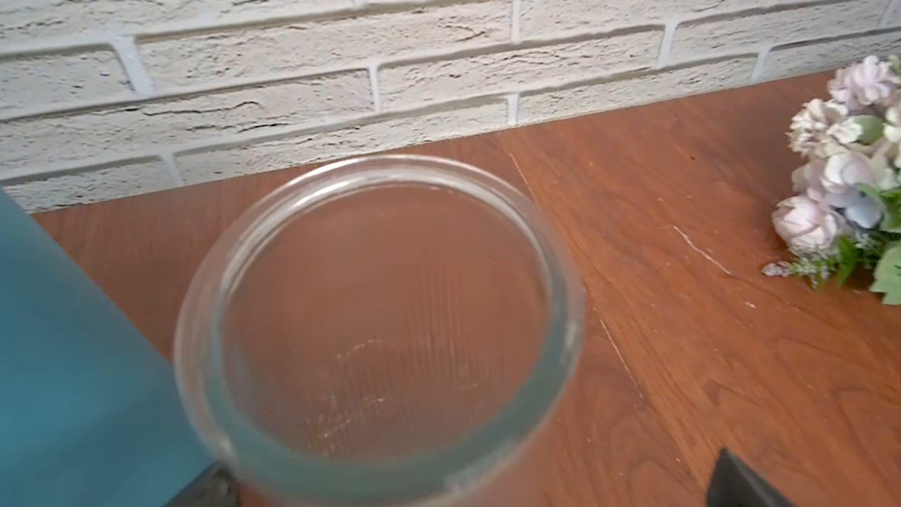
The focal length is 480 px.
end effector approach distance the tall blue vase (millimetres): 36
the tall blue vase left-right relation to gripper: left
